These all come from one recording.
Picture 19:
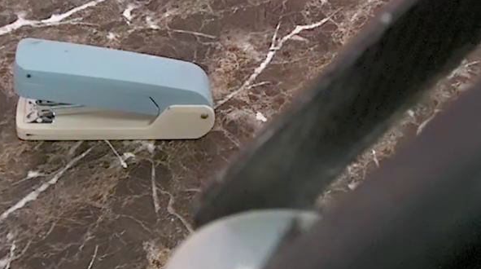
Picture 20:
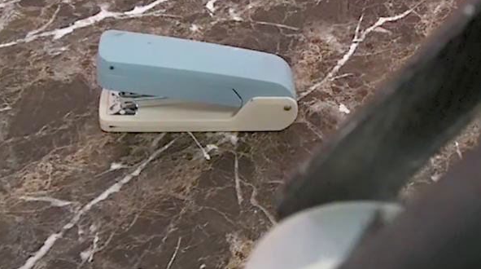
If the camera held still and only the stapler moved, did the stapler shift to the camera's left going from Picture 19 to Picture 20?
No.
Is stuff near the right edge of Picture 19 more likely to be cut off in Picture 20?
Yes.
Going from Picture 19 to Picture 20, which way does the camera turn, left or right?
Left.
